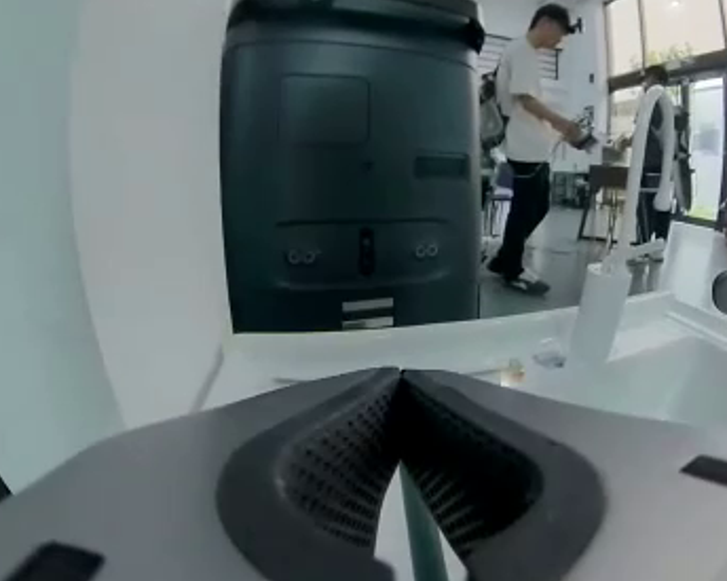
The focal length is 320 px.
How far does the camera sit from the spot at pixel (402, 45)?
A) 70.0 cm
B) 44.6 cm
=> B)
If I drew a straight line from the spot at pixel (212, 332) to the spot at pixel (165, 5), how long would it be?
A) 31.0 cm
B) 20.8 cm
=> A)
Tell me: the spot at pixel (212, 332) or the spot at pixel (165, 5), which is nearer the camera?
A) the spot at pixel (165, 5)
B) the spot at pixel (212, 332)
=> A)
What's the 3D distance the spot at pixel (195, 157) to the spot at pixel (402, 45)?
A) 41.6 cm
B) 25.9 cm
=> A)
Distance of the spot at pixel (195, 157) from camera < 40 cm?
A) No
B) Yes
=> B)
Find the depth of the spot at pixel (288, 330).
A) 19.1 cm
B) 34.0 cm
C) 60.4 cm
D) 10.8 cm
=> C)
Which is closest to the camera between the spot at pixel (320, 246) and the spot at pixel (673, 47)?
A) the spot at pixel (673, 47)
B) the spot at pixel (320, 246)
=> B)
